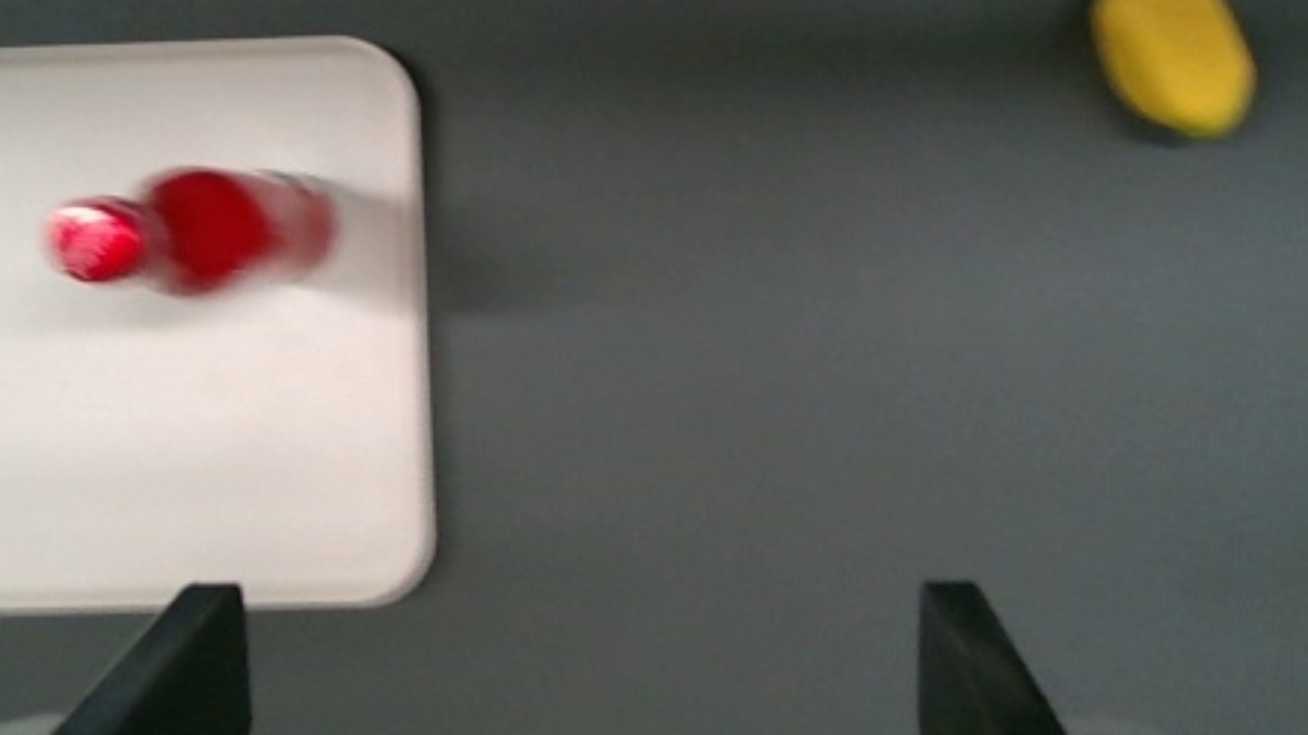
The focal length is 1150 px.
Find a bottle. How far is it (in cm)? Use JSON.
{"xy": [197, 226], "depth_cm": 40.6}
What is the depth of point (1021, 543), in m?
0.54
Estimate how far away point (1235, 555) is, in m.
0.54
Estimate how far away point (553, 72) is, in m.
0.54
